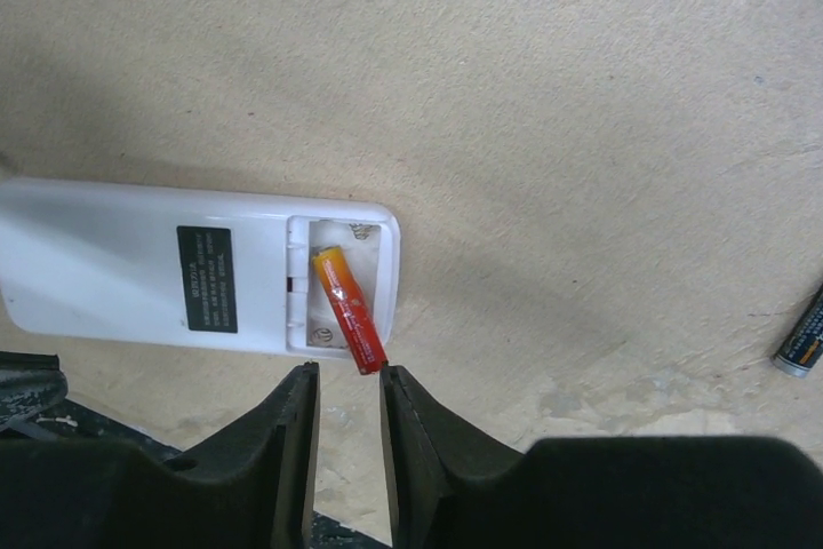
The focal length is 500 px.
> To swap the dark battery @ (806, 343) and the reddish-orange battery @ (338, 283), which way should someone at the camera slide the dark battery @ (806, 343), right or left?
left
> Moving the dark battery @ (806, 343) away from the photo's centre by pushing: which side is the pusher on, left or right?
left
